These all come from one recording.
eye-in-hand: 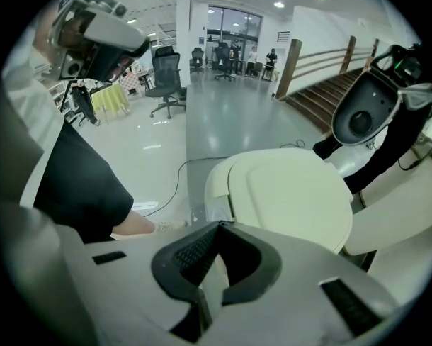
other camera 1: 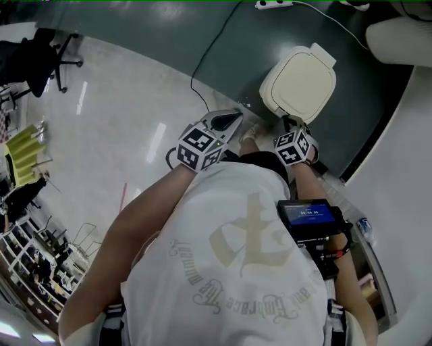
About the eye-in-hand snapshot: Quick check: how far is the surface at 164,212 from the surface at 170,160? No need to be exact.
0.7 m
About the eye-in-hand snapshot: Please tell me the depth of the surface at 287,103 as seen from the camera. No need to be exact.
1.7 m
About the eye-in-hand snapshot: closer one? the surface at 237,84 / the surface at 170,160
the surface at 170,160
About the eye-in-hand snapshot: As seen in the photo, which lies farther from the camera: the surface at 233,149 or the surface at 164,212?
the surface at 164,212
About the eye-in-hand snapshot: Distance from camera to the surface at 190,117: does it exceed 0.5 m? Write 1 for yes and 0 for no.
1
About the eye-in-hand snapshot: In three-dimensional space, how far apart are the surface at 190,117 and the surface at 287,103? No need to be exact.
2.1 m
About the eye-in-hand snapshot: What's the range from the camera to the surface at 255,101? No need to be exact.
1.6 m
